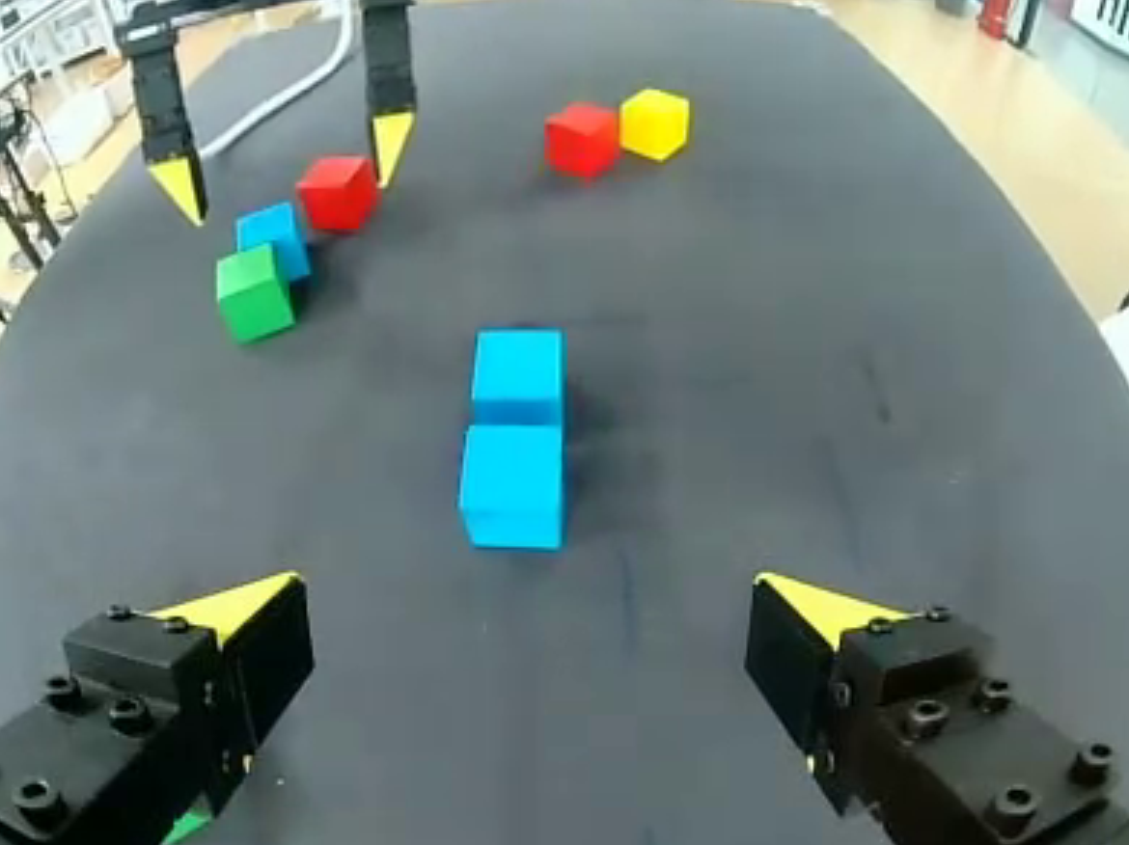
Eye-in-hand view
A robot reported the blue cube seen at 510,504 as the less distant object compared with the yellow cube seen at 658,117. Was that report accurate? yes
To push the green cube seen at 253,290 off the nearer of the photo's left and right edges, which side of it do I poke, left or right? right
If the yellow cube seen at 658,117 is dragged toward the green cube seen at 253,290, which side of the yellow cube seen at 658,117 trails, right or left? right
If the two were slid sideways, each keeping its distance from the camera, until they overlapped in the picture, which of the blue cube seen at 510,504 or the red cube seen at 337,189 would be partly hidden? the red cube
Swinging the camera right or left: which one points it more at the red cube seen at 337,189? left
